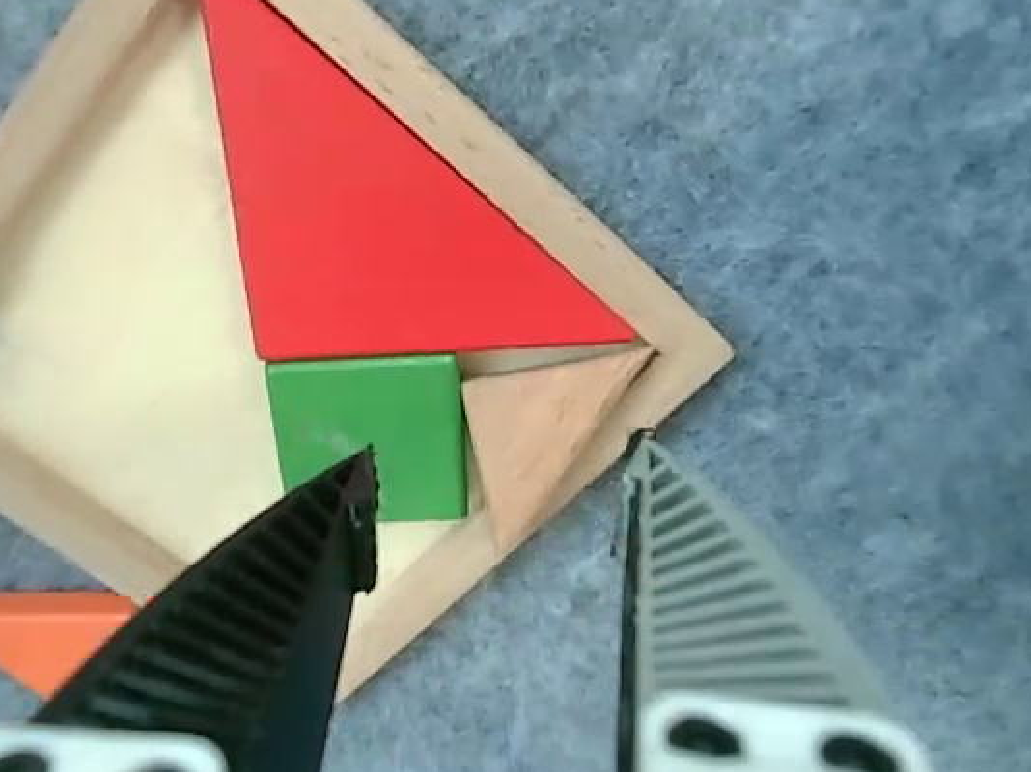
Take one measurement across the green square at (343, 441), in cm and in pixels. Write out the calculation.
Actual size ≈ 3.6 cm
Endpoints: (276, 445), (465, 436)
Size in pixels = √((465 - 276)² + (445 - 436)²) = 189 px
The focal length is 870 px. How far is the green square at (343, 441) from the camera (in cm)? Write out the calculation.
Depth = focal length · actual size / size in pixels = 870 · 3.6 / 189 = 16.6 cm
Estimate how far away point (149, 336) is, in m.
0.17
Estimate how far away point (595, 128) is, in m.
0.15
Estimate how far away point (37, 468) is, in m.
0.18
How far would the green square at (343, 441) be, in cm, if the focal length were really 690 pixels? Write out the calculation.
Depth = focal length · actual size / size in pixels = 690 · 3.6 / 189 = 13.1 cm
